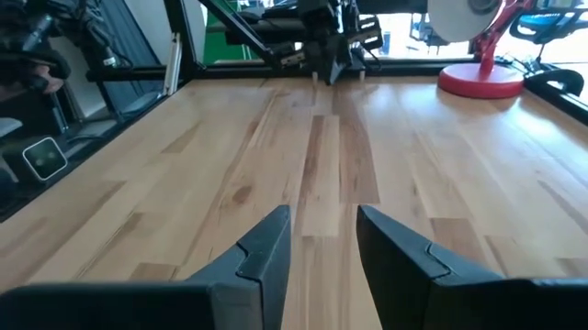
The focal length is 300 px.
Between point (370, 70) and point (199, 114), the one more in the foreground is point (199, 114).
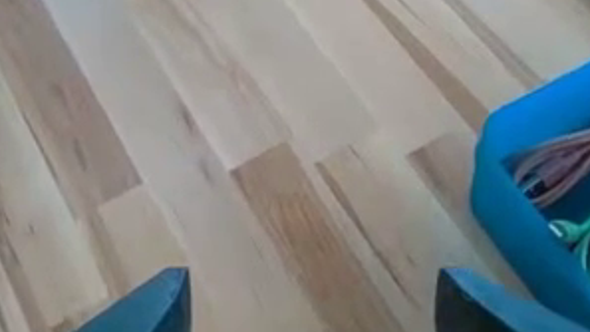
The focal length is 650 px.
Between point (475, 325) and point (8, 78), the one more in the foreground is point (475, 325).
